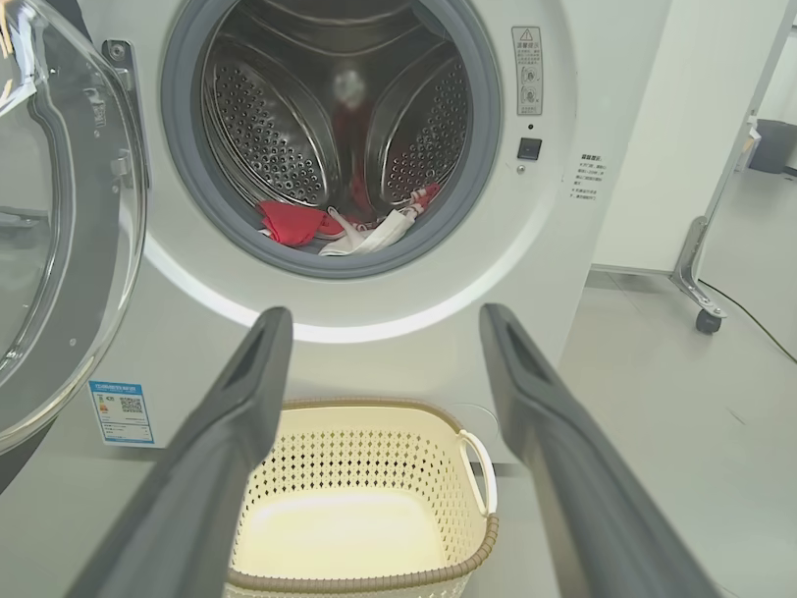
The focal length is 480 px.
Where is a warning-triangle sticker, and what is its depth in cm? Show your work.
Pixel: (527, 70)
Edge pixels: (526, 27), (531, 115)
Size in the image = sqrt((531 - 526)^2 + (115 - 27)^2) = 88 px
True size ≈ 7.9 cm
Distance = focal length * true size / size in the image = 480 * 7.9 / 88 = 43.1 cm
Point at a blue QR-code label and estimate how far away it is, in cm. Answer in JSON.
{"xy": [121, 412], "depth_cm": 61.4}
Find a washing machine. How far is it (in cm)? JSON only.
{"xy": [612, 38], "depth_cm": 41.8}
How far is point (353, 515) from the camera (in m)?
0.593
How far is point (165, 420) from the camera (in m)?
0.618
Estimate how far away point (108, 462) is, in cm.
62.9
